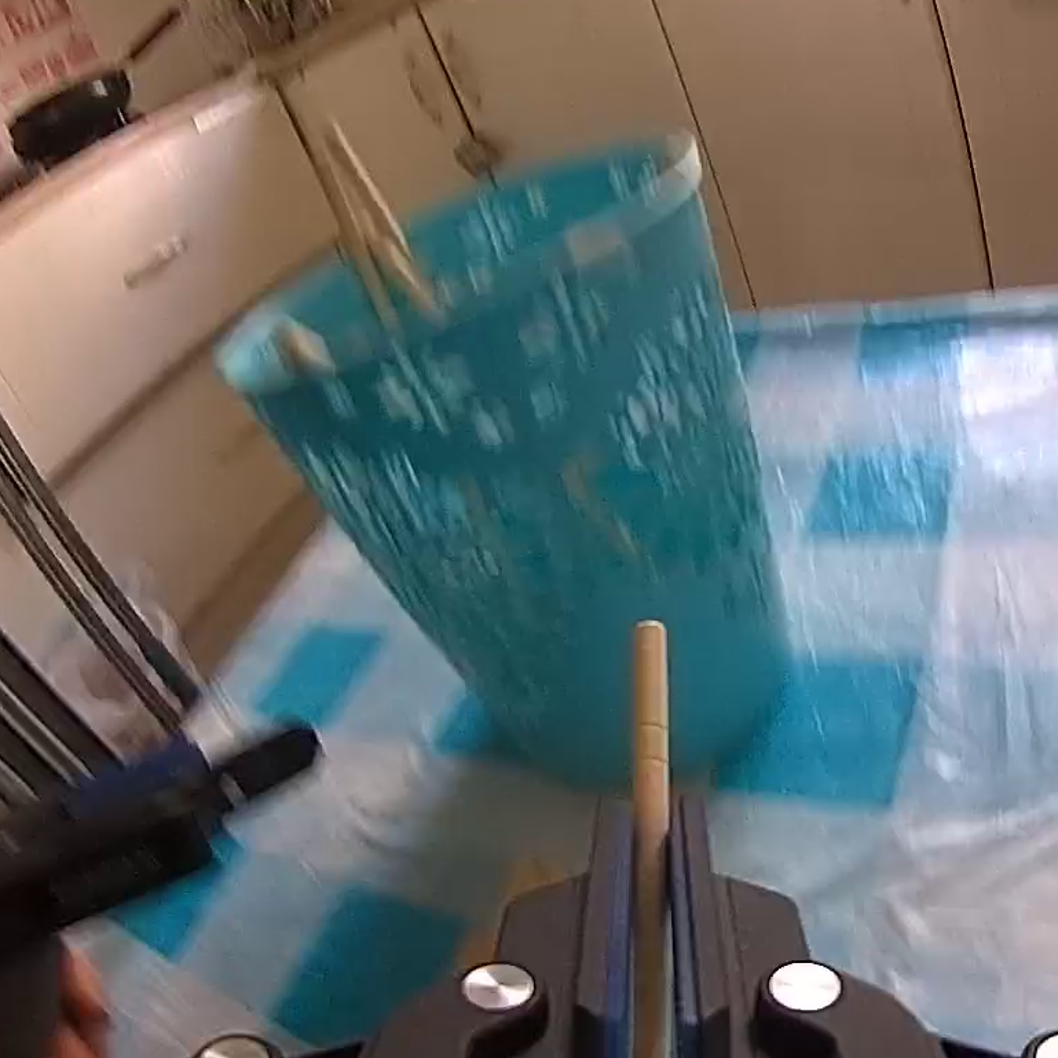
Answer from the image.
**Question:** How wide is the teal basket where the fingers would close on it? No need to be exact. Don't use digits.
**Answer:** Ten centimetres

